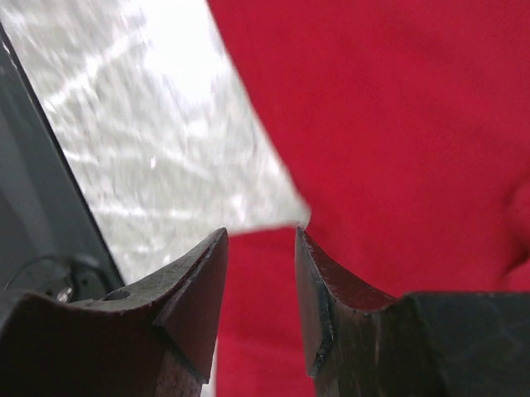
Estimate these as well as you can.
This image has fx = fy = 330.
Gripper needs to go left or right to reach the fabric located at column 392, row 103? Right
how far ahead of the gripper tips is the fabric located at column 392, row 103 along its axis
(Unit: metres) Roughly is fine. 0.13 metres
